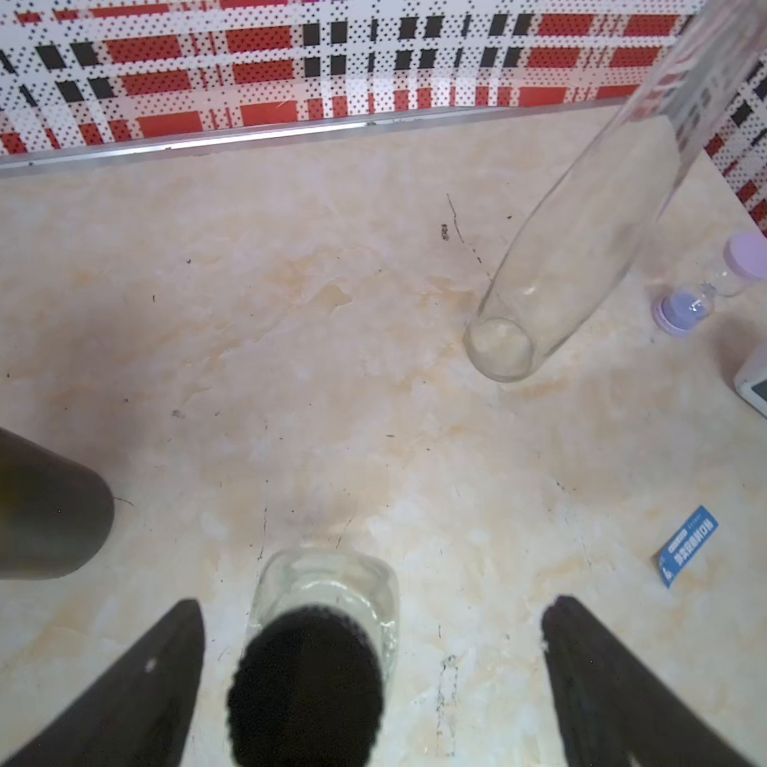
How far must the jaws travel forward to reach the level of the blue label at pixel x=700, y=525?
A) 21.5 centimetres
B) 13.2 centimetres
A

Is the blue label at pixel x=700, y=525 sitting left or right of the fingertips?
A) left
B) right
B

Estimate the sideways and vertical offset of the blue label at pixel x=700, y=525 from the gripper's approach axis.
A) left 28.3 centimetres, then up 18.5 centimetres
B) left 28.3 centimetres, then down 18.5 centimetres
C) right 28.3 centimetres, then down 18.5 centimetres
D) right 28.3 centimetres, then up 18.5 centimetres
C

